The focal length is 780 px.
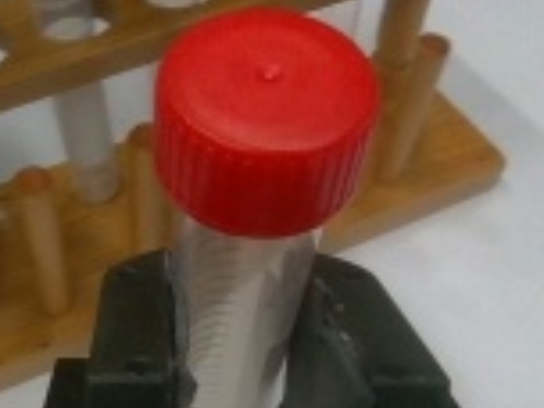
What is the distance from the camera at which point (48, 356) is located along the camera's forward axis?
219 millimetres

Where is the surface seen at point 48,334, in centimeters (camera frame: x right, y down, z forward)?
(-6.5, 3.8, 21.9)

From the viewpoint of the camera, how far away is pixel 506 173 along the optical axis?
304 millimetres

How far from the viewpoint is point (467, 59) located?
0.35 meters

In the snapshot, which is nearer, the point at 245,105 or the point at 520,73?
the point at 245,105

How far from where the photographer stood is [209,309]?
7.7 centimetres

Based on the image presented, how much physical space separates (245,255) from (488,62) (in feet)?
0.98

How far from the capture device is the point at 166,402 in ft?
0.24

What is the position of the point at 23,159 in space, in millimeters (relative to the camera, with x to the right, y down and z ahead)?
(-93, -17, 283)

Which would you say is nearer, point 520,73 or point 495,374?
point 495,374

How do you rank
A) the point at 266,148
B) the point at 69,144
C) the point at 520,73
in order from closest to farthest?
the point at 266,148
the point at 69,144
the point at 520,73

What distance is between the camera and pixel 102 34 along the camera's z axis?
20.0cm

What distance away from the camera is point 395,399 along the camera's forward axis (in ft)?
0.24

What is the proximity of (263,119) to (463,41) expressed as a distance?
1.036 ft

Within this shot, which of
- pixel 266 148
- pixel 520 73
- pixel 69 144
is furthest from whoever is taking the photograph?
pixel 520 73

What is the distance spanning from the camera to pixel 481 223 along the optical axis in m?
0.29

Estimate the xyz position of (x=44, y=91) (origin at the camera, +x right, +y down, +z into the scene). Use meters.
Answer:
(-0.057, -0.028, 0.192)

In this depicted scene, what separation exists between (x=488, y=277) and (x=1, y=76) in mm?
170

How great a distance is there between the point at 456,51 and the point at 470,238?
10.3cm

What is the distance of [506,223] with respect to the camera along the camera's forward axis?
11.30 inches

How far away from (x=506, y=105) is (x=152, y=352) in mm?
279

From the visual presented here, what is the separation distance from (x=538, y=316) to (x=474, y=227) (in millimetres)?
39
